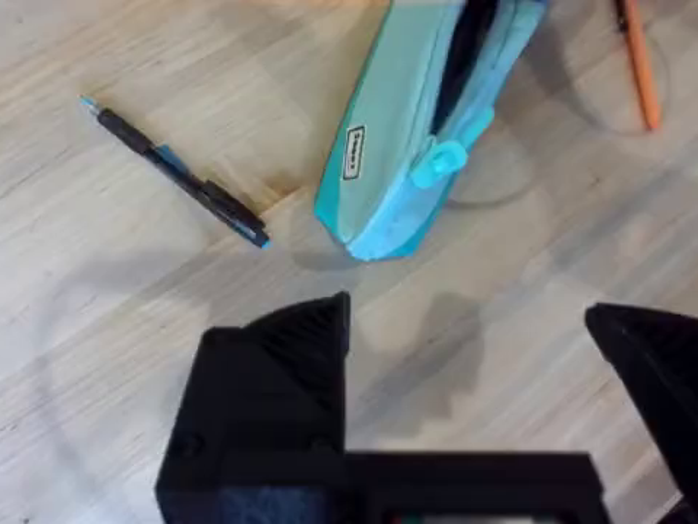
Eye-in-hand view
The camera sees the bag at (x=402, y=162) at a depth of 28.0 cm.
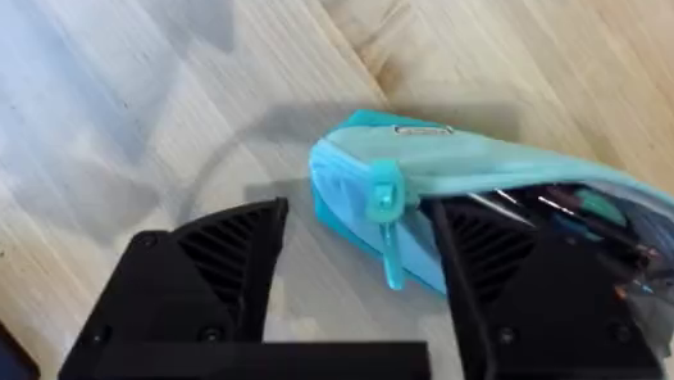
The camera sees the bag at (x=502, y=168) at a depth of 22.0 cm.
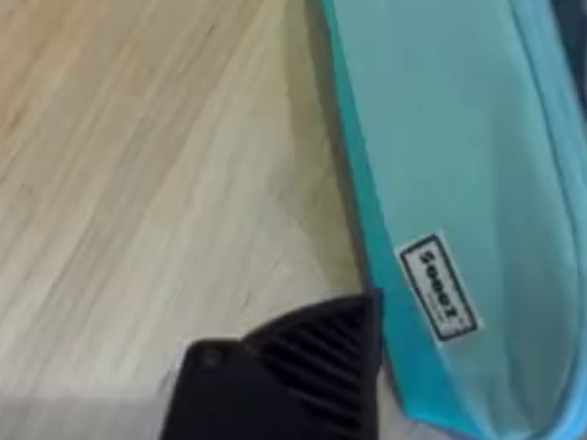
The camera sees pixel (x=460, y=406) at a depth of 21.9 cm.
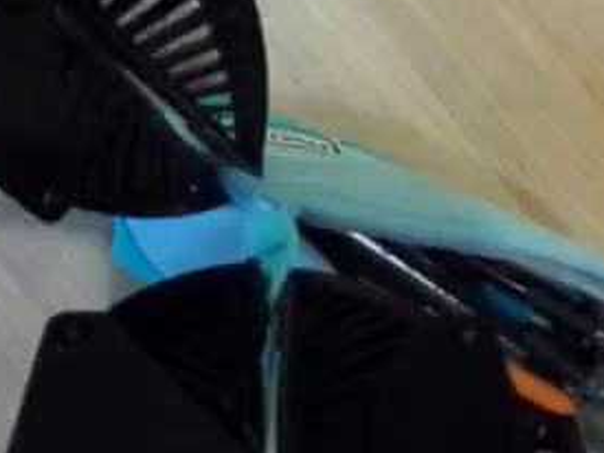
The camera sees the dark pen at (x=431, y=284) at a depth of 27.9 cm.
